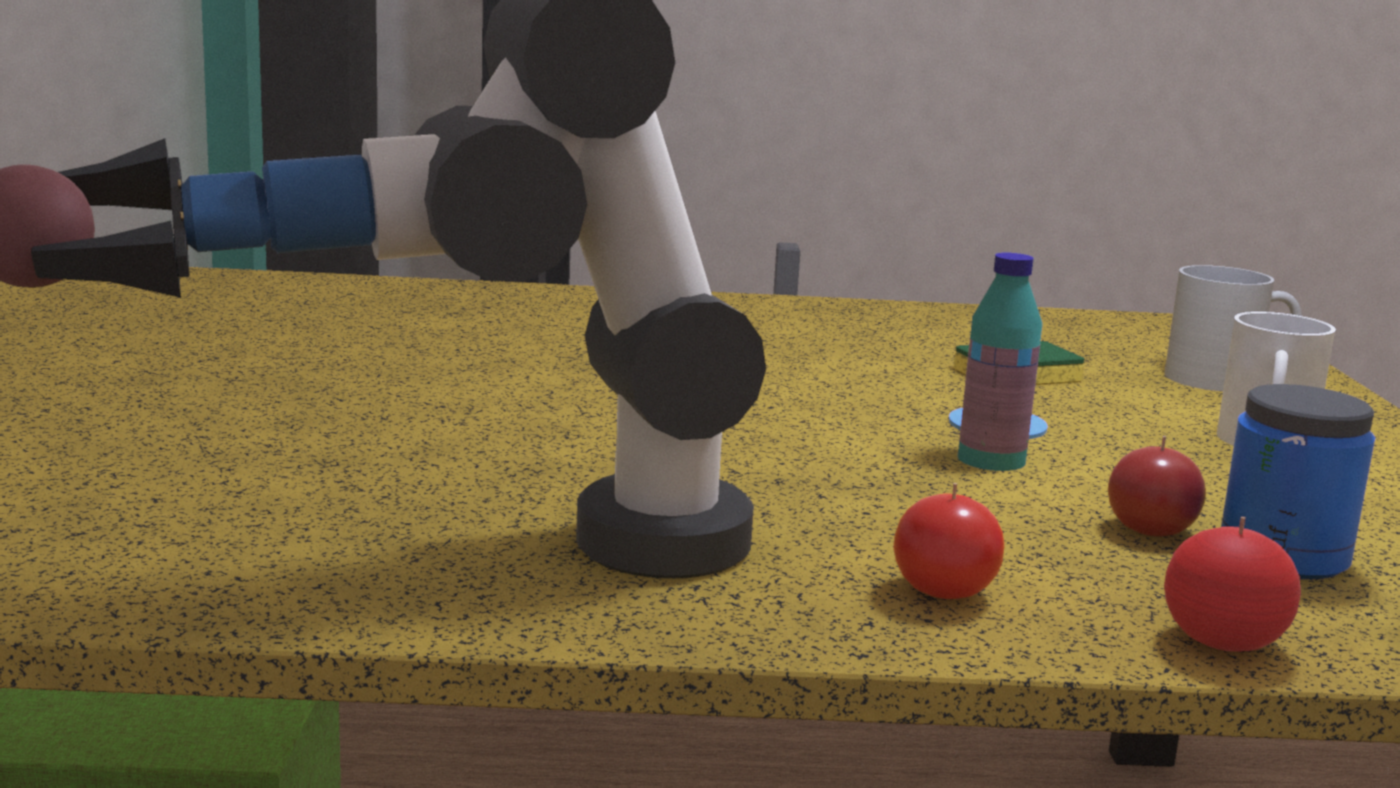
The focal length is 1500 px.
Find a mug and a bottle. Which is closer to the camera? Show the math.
Mug: at (1213, 320), depth ≈ 145.5 cm
Bottle: at (1001, 370), depth ≈ 117.9 cm
Comparison: 117.9 < 145.5
Closer: bottle
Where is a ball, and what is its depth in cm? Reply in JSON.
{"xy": [37, 219], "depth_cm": 78.8}
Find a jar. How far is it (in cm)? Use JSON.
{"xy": [1302, 473], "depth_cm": 99.1}
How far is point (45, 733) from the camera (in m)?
1.759
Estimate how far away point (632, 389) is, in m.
0.922
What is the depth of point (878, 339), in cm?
160.0
